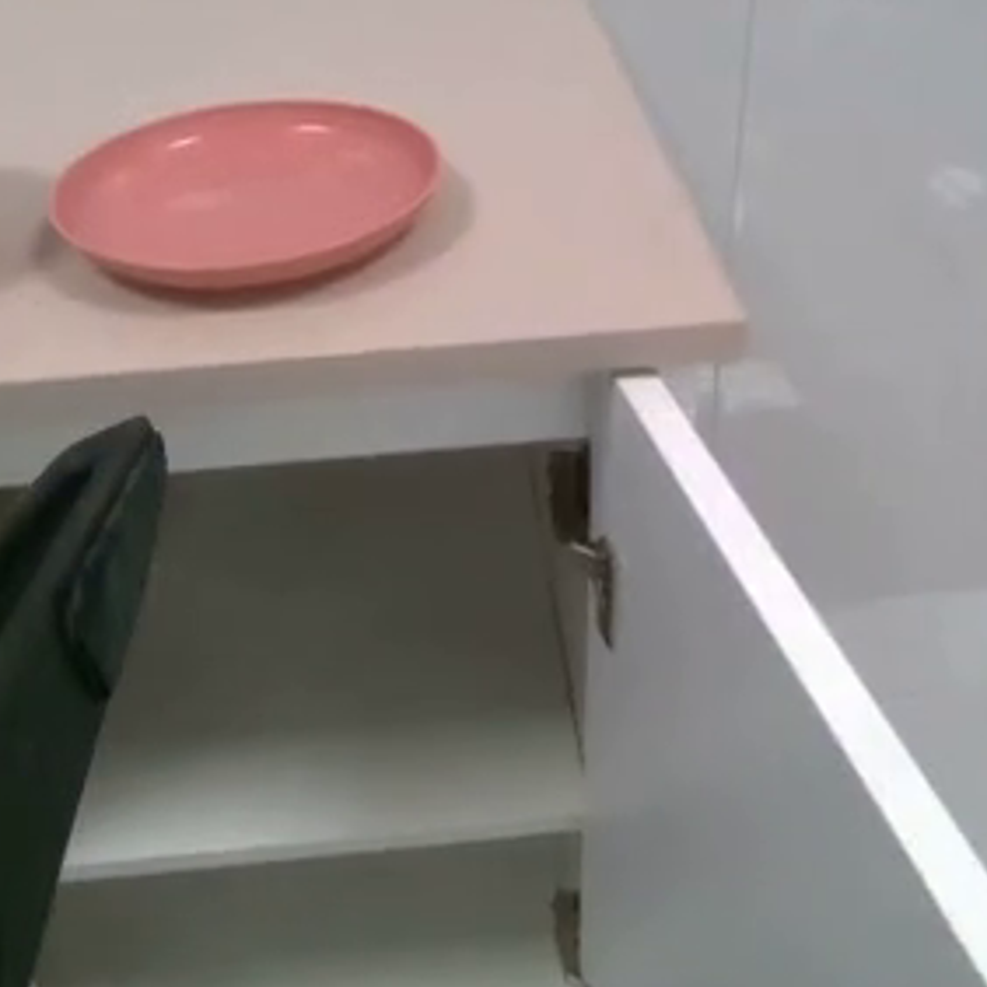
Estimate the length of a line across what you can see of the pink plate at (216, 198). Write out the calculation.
True size ≈ 16.5 cm
Edge pixels: (54, 217), (437, 174)
Size in the image = sqrt((437 - 54)^2 + (217 - 174)^2) = 385 px
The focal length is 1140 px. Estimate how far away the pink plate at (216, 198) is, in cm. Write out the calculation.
Depth = focal length * true size / size in the image = 1140 * 16.5 / 385 = 48.9 cm
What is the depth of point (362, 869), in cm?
93.6
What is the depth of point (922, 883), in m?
0.270
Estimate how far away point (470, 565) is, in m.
0.829
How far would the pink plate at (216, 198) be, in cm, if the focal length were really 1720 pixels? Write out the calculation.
Depth = focal length * true size / size in the image = 1720 * 16.5 / 385 = 73.7 cm
